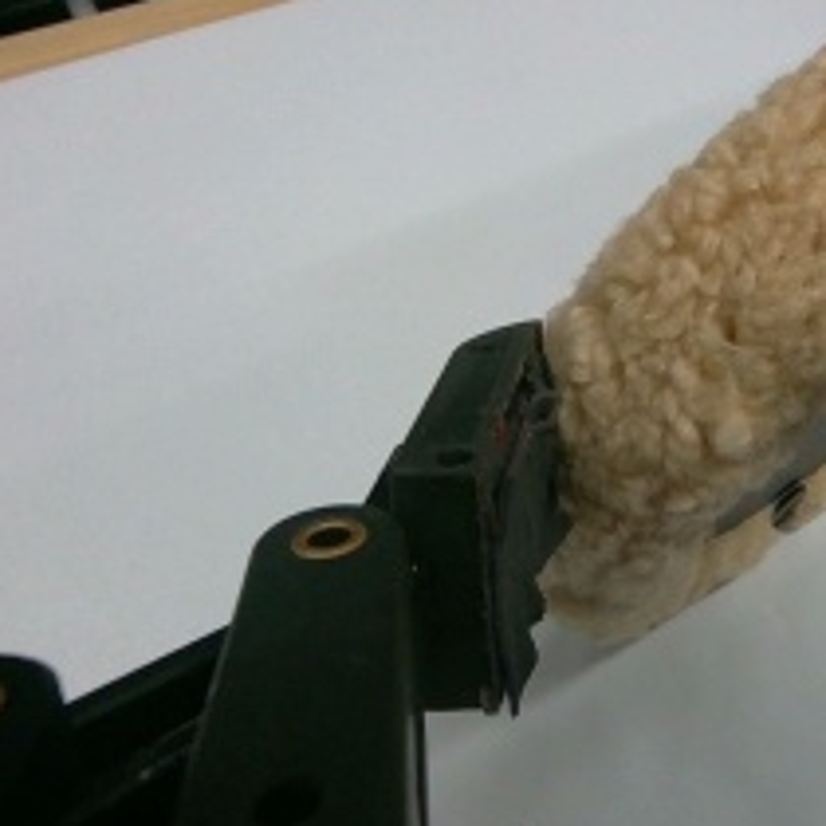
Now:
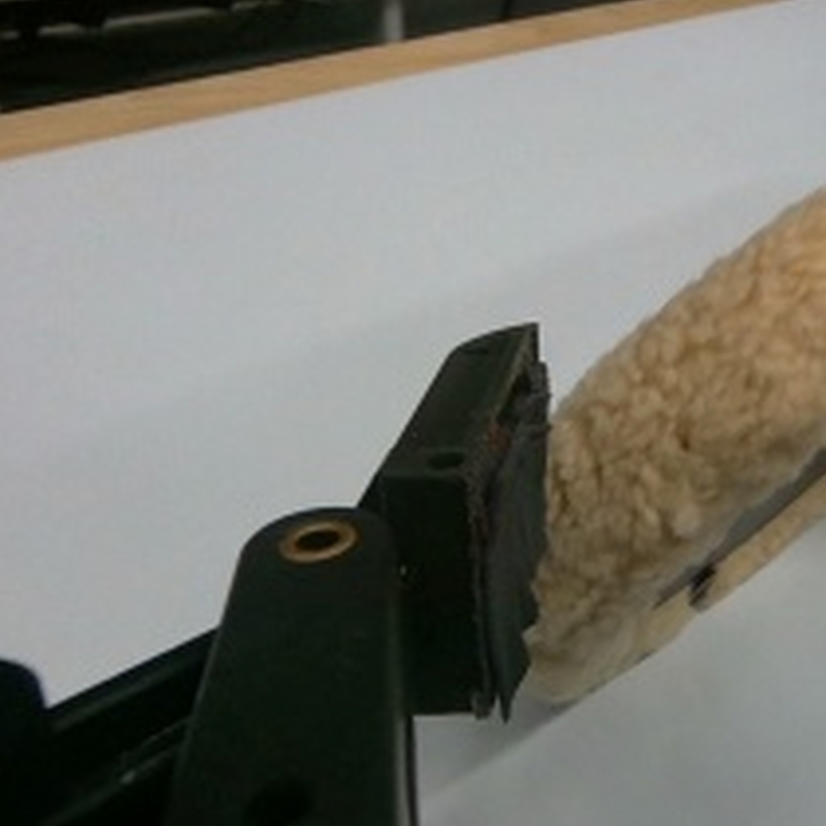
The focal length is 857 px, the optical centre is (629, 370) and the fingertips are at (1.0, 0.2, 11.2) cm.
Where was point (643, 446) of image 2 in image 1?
[674, 336]
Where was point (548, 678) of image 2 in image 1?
[586, 623]
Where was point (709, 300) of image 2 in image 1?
[764, 132]
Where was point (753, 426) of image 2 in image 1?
[823, 304]
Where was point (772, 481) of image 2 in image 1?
out of view
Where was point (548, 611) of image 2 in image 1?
[567, 548]
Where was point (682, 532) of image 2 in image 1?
[728, 451]
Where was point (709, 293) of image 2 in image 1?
[764, 121]
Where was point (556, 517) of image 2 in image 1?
[573, 433]
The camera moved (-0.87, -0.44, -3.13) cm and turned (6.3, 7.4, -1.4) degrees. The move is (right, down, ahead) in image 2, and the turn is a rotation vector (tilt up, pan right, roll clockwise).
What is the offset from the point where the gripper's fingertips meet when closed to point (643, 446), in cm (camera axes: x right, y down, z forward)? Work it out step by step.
Match in image 1: (674, 336)
Lens distortion: small
Without the rotation = (674, 336) rotated by (-6.3, -7.4, 1.4) degrees = (563, 430)
Disparity in x = 563 − 643 = -80 px
Pixels from centre = 563 − 629 = -66 px
Depth = (focal length × move right − pixels from centre × move ahead) ÷ disparity = (857 × (-0.87) − (-66) × (-3.13)) ÷ (-80) = (-745.59 − 206.58) ÷ (-80) = -952.17 ÷ (-80) = 11.9 cm
Right of the camera = (x − centre x) × depth ÷ focal length = (643 − 629) × 11.9 ÷ 857 = 0.2 cm
Down from the camera = (y − centre y) × depth ÷ focal length = (446 − 370) × 11.9 ÷ 857 = 1.1 cm
From the fingertips = (right, down, depth) − fingertips = (0.2, 1.1, 11.9) − (1.0, 0.2, 11.2) = (-0.8, 0.9, 0.7) cm
Would closing now pinch that exact spot? maybe
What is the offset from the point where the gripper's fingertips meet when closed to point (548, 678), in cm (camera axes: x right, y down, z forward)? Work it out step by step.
Match in image 1: (586, 623)
Lens distortion: small
Without the rotation = (586, 623) rotated by (-6.3, -7.4, 1.4) degrees = (462, 732)
Disparity in x = 462 − 548 = -86 px
Pixels from centre = 462 − 629 = -167 px
Depth = (focal length × move right − pixels from centre × move ahead) ÷ disparity = (857 × (-0.87) − (-167) × (-3.13)) ÷ (-86) = (-745.59 − 522.71) ÷ (-86) = -1268.3 ÷ (-86) = 14.7 cm
Right of the camera = (x − centre x) × depth ÷ focal length = (548 − 629) × 14.7 ÷ 857 = -1.4 cm
Down from the camera = (y − centre y) × depth ÷ focal length = (678 − 370) × 14.7 ÷ 857 = 5.3 cm
From the fingertips = (right, down, depth) − fingertips = (-1.4, 5.3, 14.7) − (1.0, 0.2, 11.2) = (-2.4, 5.1, 3.5) cm
Would closing now pinch that exact spot? no
